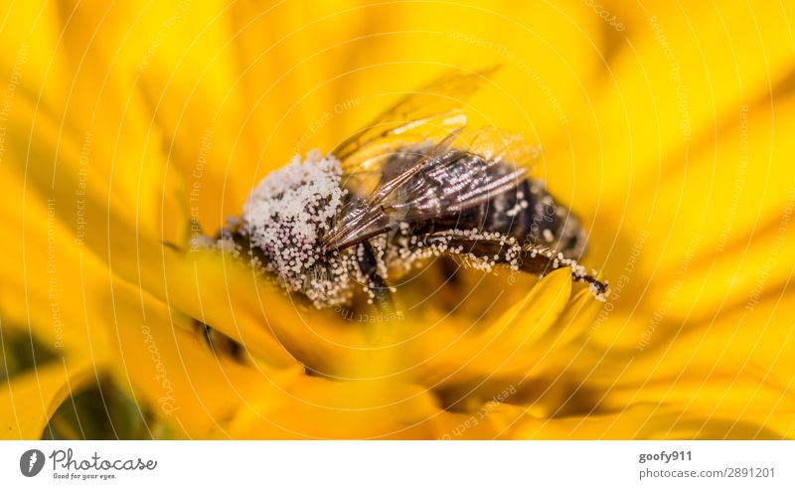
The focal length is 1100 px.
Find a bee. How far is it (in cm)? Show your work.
Location: (407, 206)
Edge pixels: (217, 236), (545, 188)
Size in the image = sqrt((545 - 217)^2 + (236 - 188)^2) = 331 px
Real size ≈ 1.1 cm
Distance = focal length * real size / size in the image = 1100 * 1.1 / 331 = 3.7 cm
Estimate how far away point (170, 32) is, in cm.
3.6
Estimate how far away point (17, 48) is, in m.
0.04
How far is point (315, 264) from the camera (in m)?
0.04
